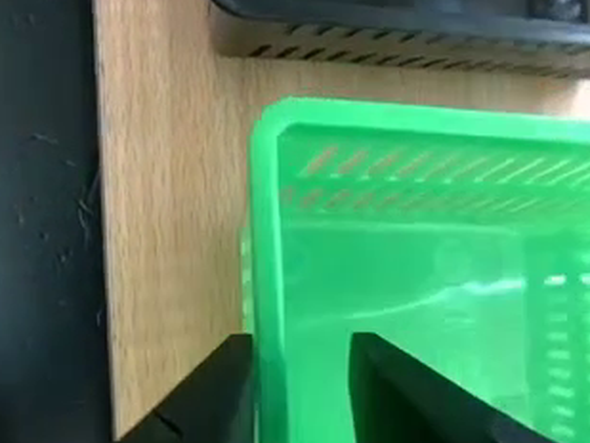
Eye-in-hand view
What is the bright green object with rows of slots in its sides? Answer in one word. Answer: Basket
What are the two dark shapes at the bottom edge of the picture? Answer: They are the fingers of the gripper.
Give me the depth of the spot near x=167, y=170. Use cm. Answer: About 15.7 centimetres
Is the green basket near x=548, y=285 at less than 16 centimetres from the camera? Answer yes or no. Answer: No
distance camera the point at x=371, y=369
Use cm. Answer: About 9.0 centimetres
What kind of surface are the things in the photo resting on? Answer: They are resting on a light brown surface with a wood grain.
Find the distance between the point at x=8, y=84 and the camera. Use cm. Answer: About 18.9 centimetres
